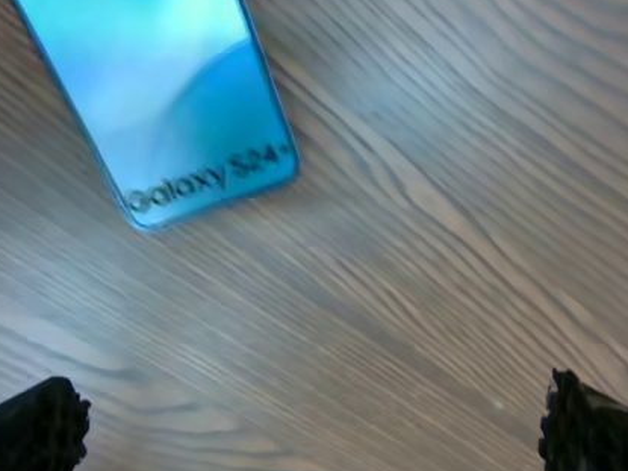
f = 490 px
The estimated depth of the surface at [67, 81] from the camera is 17.9 cm.
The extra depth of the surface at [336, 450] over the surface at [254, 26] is 9.4 cm.
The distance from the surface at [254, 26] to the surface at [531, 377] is 23.3 cm.
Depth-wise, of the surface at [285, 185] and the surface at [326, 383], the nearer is the surface at [285, 185].
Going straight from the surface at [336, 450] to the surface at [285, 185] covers 16.3 cm.
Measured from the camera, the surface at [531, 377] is 27.5 cm away.
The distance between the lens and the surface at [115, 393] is 24.8 cm.
